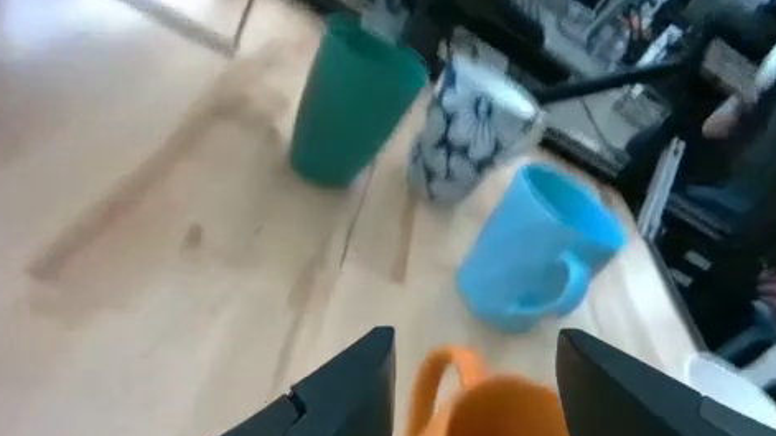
What's the spacing between the jaw tips and the blue mug at x=551, y=237?
Answer: about 0.239m
How far from the tips of my gripper is the green cup at x=368, y=76?
Answer: about 0.281m
